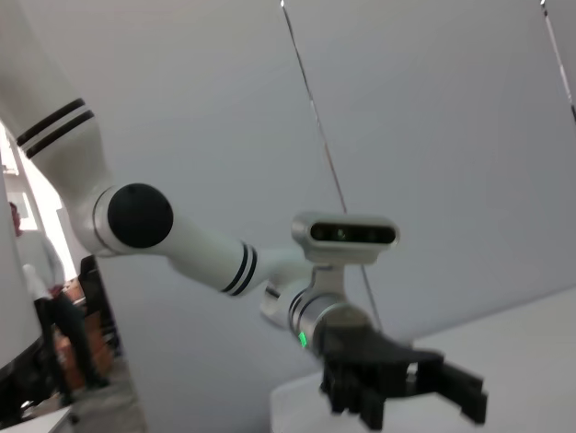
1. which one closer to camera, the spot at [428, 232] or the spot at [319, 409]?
the spot at [319, 409]
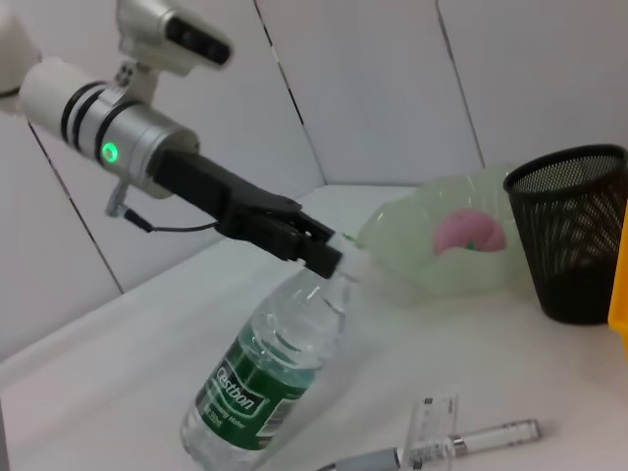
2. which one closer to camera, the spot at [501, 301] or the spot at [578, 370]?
the spot at [578, 370]
